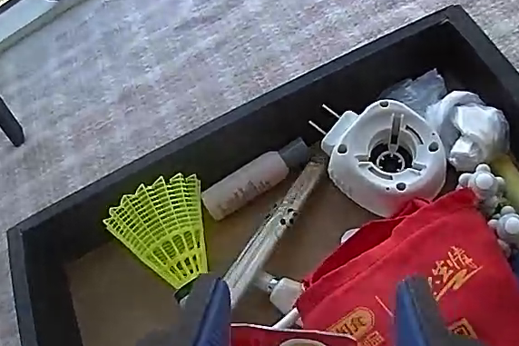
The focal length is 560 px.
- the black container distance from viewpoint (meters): 0.335
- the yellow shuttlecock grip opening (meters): 0.056
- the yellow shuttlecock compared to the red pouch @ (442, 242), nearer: red pouch
